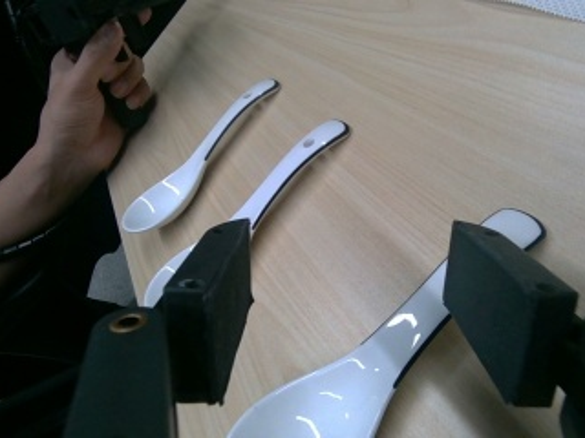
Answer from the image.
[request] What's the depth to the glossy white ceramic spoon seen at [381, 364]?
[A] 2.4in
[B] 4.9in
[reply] [B] 4.9in
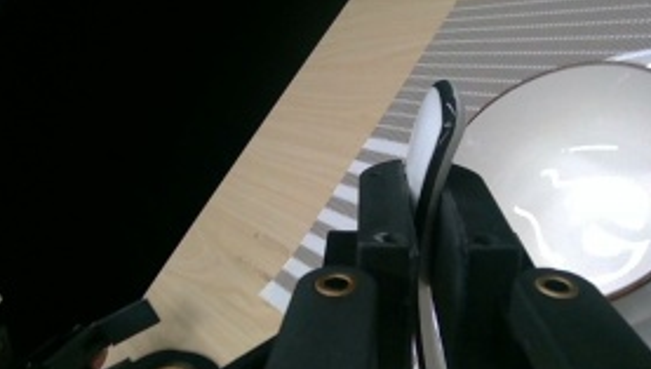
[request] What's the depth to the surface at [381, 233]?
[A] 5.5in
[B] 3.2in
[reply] [B] 3.2in
